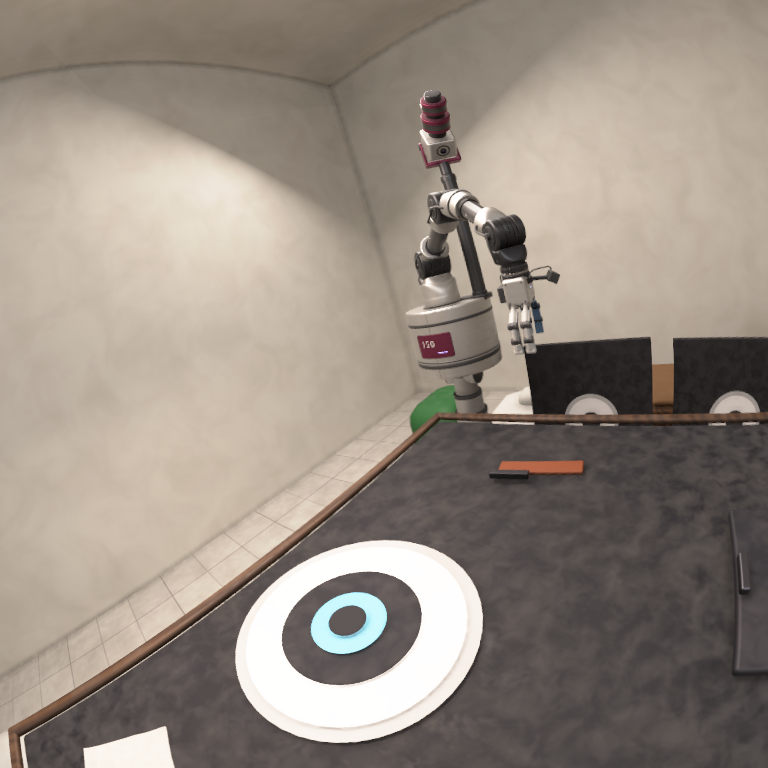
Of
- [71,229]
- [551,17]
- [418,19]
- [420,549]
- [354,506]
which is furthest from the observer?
[418,19]

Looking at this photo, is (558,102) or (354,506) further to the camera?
(558,102)

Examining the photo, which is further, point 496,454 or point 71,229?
point 71,229

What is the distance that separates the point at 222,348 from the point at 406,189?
90.64 inches

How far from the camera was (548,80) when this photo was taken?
75.22 inches

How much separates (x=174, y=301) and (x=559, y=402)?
2.401 m

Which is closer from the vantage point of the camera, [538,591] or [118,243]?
[538,591]

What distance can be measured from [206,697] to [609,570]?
72.9 cm

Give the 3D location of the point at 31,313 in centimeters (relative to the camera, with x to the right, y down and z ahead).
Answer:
(-205.6, -41.1, 131.8)

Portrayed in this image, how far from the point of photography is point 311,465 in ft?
9.565

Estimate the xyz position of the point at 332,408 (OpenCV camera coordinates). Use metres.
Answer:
(-0.454, 0.216, 3.114)

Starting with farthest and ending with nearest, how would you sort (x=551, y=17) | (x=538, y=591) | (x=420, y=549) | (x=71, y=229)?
(x=551, y=17) > (x=71, y=229) > (x=420, y=549) > (x=538, y=591)

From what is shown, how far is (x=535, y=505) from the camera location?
2.289 ft

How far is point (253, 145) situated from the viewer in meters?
2.442

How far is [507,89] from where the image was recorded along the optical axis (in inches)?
84.42

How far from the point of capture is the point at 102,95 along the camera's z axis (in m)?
1.382

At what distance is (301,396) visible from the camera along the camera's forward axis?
286.6 centimetres

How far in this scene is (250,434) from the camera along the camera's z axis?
2498 millimetres

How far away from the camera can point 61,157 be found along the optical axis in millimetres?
1293

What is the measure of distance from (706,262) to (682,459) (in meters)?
2.356

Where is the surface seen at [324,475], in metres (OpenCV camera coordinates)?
(-0.479, 0.737, 2.777)

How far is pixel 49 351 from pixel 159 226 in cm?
110.7

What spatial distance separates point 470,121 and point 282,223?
1.893m
